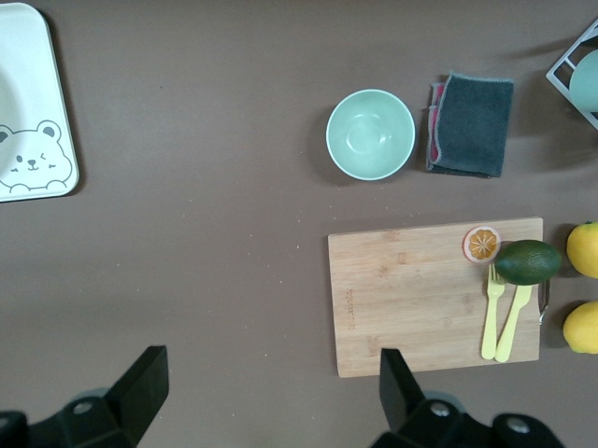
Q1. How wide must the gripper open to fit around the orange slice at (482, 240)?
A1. Around 57 mm.

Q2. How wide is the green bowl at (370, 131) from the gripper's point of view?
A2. Around 117 mm.

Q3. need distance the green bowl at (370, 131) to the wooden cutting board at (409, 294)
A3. Around 255 mm.

